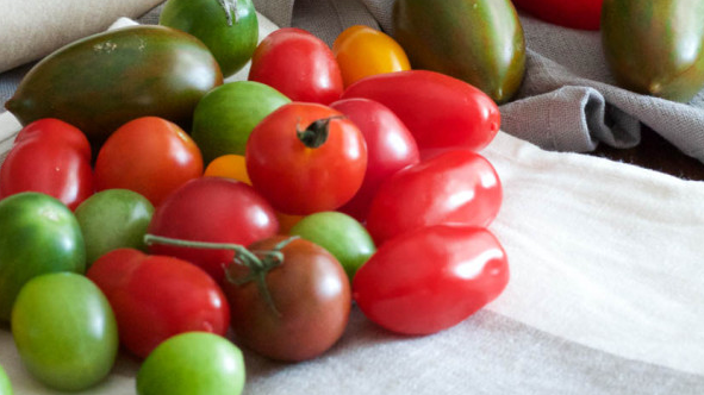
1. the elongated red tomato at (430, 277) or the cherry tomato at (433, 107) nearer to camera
the elongated red tomato
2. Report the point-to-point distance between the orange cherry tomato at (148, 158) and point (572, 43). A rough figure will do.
~0.18m
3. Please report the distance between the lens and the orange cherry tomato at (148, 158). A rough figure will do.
~0.49m
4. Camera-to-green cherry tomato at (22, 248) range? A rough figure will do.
~0.45m
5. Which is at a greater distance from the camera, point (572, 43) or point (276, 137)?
point (572, 43)
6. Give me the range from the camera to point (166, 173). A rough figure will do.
~0.49m
